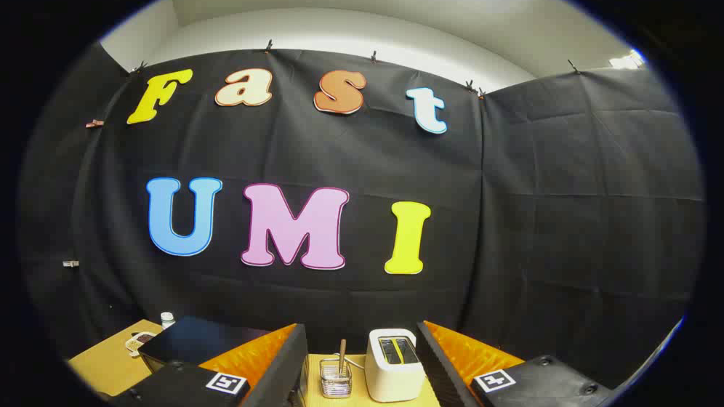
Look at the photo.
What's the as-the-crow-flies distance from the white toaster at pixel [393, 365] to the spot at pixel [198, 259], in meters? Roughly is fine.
0.70 meters.
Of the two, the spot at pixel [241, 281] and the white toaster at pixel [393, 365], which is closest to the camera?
The white toaster at pixel [393, 365].
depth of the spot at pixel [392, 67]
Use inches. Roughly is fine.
37 inches.
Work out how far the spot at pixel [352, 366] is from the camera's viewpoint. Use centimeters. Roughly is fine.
52 centimeters.
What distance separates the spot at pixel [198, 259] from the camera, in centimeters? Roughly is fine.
64 centimeters.
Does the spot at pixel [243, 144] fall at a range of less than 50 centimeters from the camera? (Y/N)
N.
